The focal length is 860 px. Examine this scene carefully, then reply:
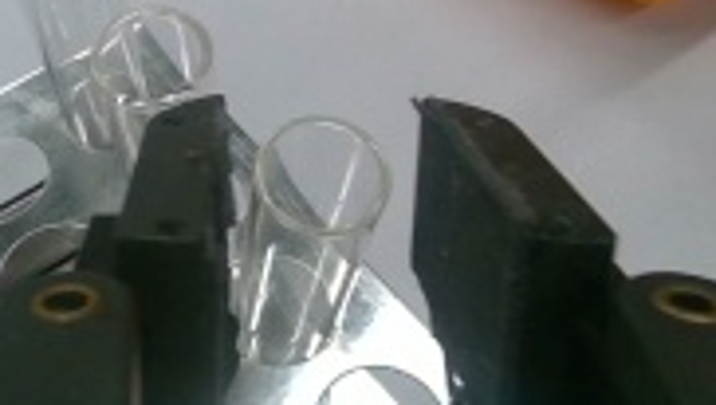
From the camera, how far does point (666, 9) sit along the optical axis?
0.273 meters

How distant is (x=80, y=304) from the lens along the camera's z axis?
0.072 metres

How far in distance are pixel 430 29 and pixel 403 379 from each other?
0.161m

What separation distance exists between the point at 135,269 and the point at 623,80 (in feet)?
0.676

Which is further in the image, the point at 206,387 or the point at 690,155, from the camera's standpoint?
the point at 690,155

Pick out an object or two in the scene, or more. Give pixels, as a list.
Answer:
- clear glass tube (308,226)

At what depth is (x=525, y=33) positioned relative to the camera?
26.3 cm

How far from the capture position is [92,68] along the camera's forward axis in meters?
0.118

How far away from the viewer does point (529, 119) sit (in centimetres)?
24.4

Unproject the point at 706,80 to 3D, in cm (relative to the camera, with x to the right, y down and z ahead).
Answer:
(9.8, -3.5, 25.7)

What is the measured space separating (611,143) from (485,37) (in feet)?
0.160

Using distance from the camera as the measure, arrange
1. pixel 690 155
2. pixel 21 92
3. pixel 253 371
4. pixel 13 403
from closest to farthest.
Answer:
pixel 13 403 < pixel 253 371 < pixel 21 92 < pixel 690 155

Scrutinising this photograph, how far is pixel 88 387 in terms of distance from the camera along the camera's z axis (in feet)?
0.203

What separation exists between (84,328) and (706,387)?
0.048 metres

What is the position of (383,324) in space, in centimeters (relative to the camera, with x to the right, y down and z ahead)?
(0.3, 1.6, 11.3)

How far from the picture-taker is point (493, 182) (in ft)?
0.298

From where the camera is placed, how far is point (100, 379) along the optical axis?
63 mm

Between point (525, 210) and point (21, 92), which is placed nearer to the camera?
point (525, 210)
